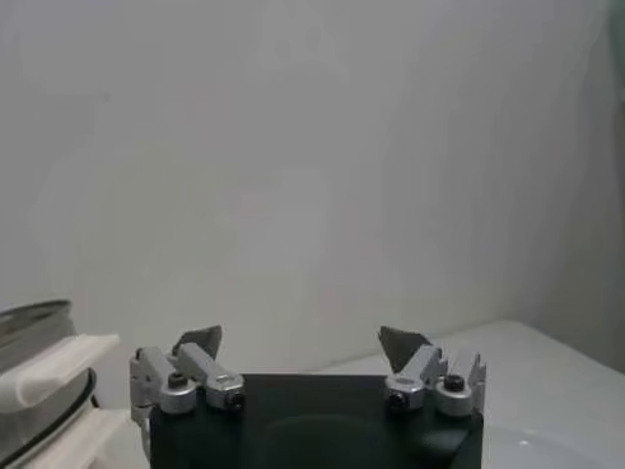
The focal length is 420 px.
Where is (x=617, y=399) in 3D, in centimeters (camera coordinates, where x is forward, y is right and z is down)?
(41.2, 28.7, 15.5)

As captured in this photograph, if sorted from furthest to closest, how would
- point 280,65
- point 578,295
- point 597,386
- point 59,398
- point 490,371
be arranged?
point 578,295
point 280,65
point 490,371
point 597,386
point 59,398

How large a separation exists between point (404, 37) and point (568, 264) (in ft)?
1.312

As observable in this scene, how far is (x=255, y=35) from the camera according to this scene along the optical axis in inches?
22.29

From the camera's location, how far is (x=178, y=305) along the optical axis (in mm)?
592

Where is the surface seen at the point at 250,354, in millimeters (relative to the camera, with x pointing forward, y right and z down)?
(605, -93, 176)

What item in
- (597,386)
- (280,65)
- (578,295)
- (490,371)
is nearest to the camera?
(597,386)

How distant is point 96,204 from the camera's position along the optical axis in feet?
1.880

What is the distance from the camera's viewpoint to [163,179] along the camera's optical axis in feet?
1.889

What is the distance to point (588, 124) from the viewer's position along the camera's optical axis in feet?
2.003

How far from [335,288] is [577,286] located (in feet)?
1.159

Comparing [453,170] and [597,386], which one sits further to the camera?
[453,170]

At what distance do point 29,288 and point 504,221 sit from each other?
69.5 centimetres

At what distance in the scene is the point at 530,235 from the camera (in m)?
0.620

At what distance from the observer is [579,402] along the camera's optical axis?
422mm

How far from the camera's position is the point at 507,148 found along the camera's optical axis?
60.6cm

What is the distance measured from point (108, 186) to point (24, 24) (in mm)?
249

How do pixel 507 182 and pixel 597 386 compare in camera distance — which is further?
pixel 507 182

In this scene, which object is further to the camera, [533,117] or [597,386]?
[533,117]

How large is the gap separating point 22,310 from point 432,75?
58.1cm

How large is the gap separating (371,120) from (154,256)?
1.187ft

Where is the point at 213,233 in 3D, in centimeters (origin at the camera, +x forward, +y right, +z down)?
(58.6, -14.3, -0.1)

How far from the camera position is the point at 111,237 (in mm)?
578
